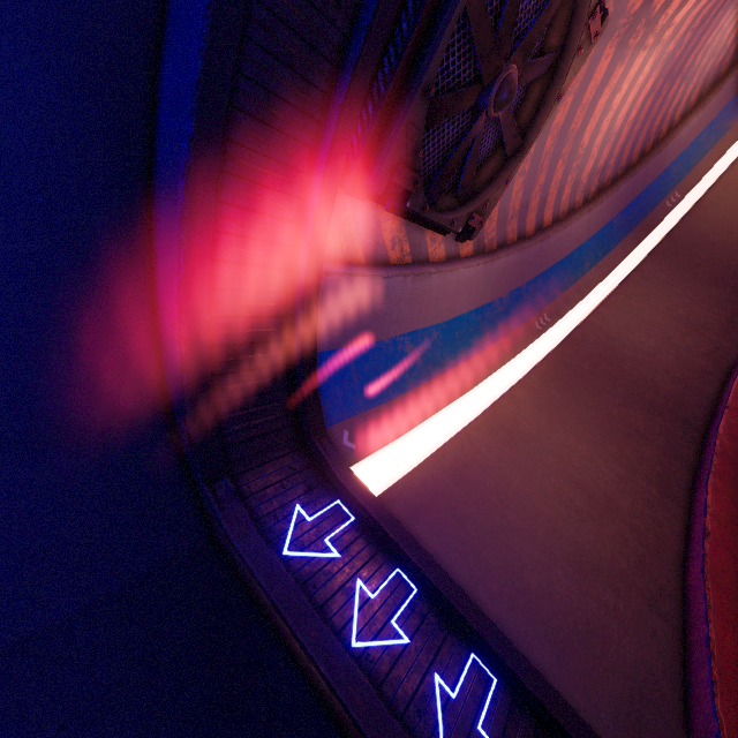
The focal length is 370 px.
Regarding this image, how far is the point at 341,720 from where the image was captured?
3.83 metres

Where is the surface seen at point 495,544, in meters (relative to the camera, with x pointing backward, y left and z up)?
(-7.85, -2.69, -3.74)

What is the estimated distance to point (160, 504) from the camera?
179 inches

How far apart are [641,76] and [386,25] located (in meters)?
16.4

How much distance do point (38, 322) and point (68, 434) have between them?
1250 millimetres

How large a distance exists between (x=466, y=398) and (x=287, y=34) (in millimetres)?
10356

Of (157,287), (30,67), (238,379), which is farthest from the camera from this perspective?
(238,379)

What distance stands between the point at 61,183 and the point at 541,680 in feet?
27.8

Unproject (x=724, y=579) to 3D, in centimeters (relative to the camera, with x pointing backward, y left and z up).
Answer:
(-898, -866, -512)

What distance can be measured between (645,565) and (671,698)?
3.01 meters

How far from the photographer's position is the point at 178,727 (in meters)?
3.32

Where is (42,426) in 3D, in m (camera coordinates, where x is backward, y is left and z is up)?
(-3.96, 3.51, -0.61)

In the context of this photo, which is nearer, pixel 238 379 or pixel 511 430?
pixel 238 379

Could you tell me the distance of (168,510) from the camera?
459cm

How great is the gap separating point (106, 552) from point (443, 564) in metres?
5.36

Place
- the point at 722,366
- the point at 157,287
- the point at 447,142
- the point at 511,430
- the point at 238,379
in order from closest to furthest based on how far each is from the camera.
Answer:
the point at 157,287, the point at 238,379, the point at 447,142, the point at 511,430, the point at 722,366

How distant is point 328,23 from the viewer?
483 centimetres

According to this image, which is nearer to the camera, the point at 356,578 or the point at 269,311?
the point at 356,578

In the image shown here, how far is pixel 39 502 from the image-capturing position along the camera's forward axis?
149 inches

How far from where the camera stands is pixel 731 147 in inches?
1005

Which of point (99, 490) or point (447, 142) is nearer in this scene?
point (99, 490)

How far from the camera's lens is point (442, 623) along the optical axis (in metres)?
5.32

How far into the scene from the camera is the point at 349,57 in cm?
518
